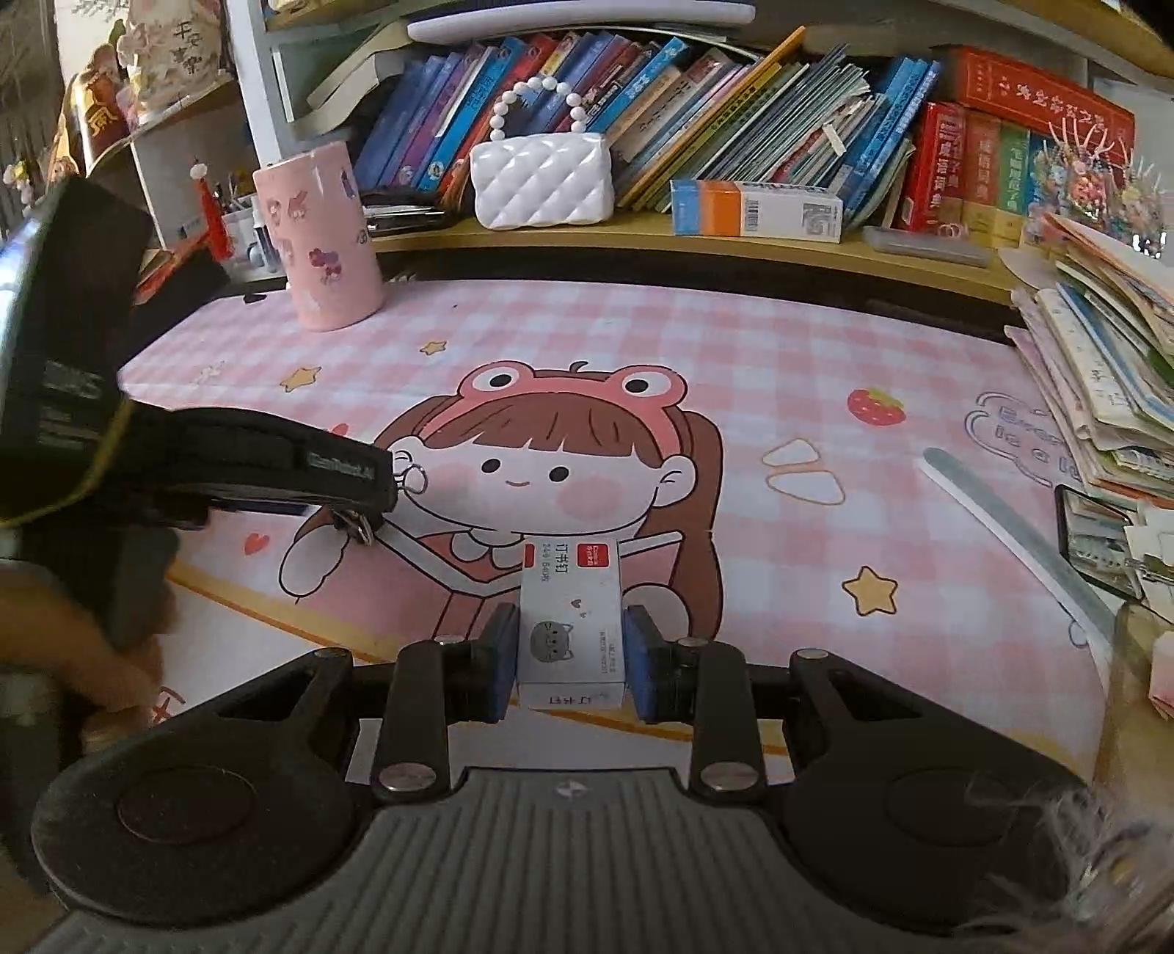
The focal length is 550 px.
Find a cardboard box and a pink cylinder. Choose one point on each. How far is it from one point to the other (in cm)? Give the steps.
Cardboard box: at (569, 641), depth ≈ 12.5 cm
Pink cylinder: at (307, 194), depth ≈ 36.6 cm
Offset in the image plane ≈ 35.0 cm
Depth offset = 36.6 − 12.5 = 24.1 cm
Straight-line distance = √(offset in the image plane² + depth offset²) = √(35.0² + 24.1²) = 42.5 cm
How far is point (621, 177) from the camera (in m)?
0.448
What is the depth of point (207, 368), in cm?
44.4
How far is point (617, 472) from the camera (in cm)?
27.3
